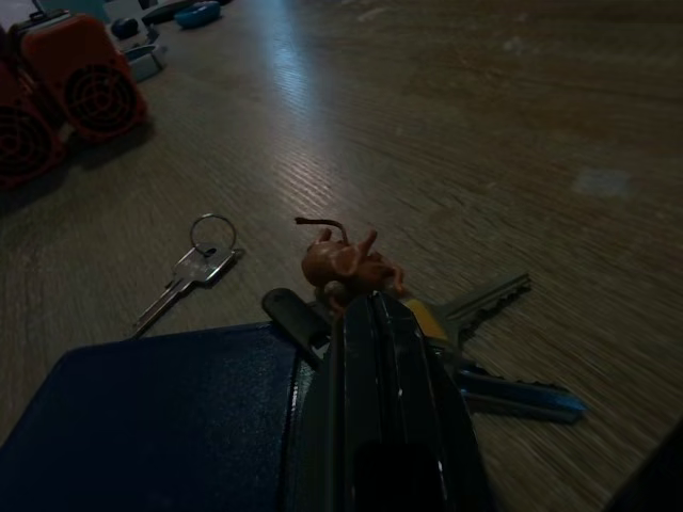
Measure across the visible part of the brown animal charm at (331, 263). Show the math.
Real size: about 3.0 cm
Edge pixels: (302, 267), (383, 257)
Apparent size = sqrt((383 - 302)^2 + (267 - 257)^2) = 82 px
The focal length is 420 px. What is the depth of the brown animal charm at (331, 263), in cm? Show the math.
Depth = focal length * real size / apparent size = 420 * 3.0 / 82 = 15.4 cm
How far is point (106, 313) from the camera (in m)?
0.193
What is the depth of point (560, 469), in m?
0.099
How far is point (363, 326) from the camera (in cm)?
8.7
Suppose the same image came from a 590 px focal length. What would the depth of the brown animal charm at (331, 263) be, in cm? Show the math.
Depth = focal length * real size / apparent size = 590 * 3.0 / 82 = 21.6 cm
